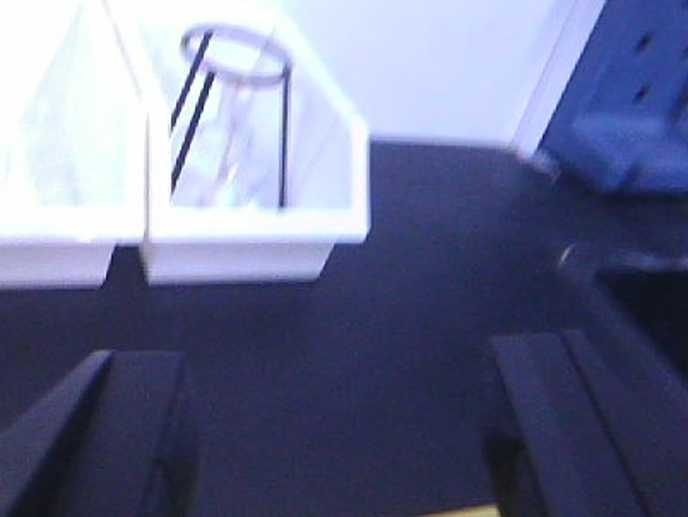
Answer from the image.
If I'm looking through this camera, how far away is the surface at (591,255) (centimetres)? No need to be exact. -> ~78 centimetres.
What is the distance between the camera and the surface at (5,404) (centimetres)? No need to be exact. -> ~46 centimetres.
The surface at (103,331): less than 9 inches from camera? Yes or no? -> No.
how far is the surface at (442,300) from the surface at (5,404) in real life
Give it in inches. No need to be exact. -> ~13 inches.
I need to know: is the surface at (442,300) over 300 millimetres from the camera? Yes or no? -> Yes.
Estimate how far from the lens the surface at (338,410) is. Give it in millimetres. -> ~523 millimetres.
